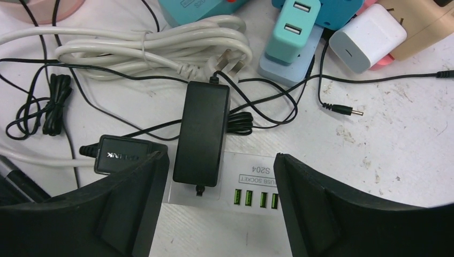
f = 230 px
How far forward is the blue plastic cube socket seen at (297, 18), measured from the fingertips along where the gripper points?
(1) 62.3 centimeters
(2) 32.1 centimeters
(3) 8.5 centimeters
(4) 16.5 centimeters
3

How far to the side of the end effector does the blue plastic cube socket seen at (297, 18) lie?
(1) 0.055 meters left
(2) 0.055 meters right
2

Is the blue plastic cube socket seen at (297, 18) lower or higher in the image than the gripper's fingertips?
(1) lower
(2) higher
2

